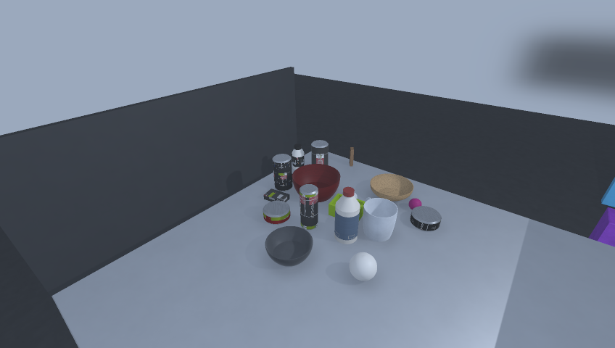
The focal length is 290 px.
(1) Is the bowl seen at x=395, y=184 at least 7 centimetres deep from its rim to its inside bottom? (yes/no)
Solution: no
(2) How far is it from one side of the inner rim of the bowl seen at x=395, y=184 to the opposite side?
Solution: 14 centimetres
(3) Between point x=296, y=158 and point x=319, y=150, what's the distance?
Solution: 11 centimetres
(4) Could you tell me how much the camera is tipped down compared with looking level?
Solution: 31°
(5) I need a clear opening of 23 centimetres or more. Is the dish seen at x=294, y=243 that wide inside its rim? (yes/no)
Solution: no
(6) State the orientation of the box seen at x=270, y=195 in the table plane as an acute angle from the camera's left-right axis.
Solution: 29°
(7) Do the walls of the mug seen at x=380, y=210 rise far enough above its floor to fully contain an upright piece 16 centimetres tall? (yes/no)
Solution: no
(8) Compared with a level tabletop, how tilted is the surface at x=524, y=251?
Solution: 0°
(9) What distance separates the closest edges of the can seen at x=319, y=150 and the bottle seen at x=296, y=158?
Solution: 3 centimetres
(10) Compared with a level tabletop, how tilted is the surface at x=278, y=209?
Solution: 0°
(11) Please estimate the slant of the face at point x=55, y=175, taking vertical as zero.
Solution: 0°
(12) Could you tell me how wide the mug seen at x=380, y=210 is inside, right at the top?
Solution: 9 centimetres
